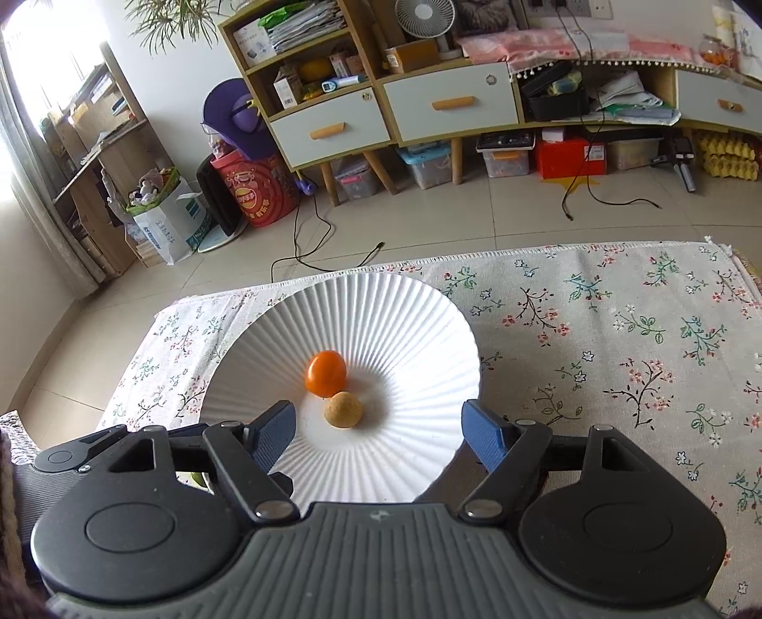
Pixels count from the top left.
Find the real distance, not the image one, between the small red tomato at (x=326, y=373) and the white ribbed plate at (x=406, y=344). Use a full sentence. -> The straight-line distance between the small red tomato at (x=326, y=373) and the white ribbed plate at (x=406, y=344) is 2.3 in.
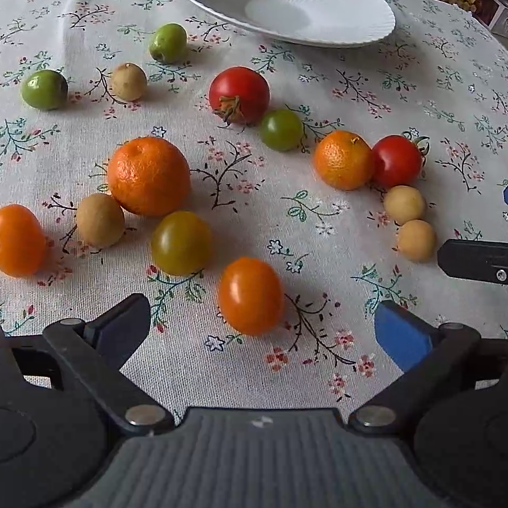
Find the real distance, not the image one, between the big red tomato at (x=240, y=93) and the yellow-green tomato at (x=181, y=240). Use a full sentence. -> The straight-line distance between the big red tomato at (x=240, y=93) and the yellow-green tomato at (x=181, y=240) is 4.1 in.
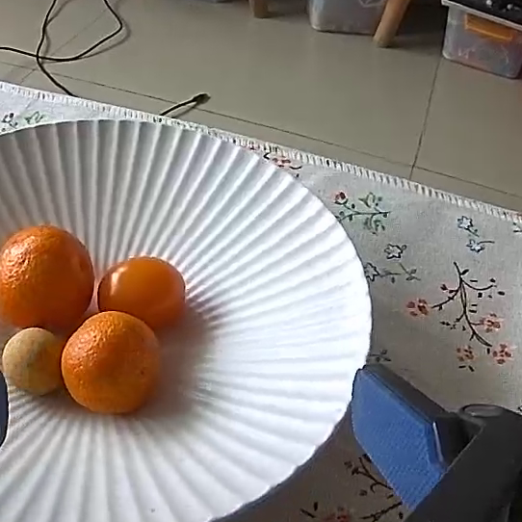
Find the real distance, not the image one, between the ribbed white ceramic bowl at (x=268, y=349) and the small red tomato at (x=144, y=288). Use a full sentence. -> The straight-line distance between the ribbed white ceramic bowl at (x=268, y=349) and the small red tomato at (x=144, y=288) is 2.1 in.
